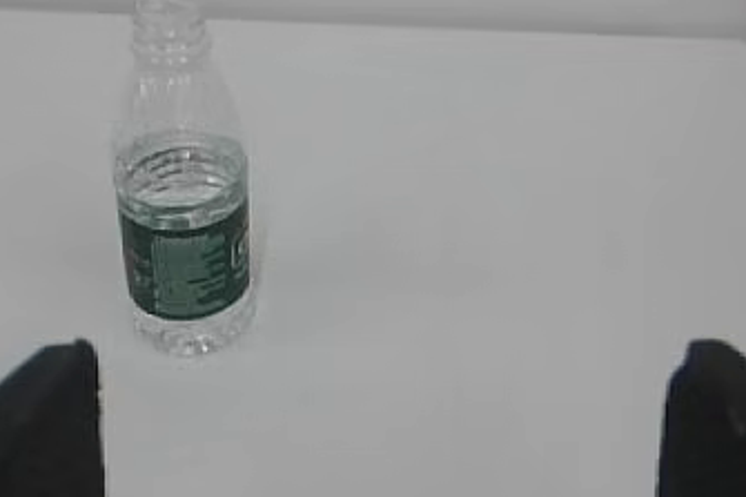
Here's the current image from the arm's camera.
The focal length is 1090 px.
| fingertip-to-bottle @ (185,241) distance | 14.4 inches |
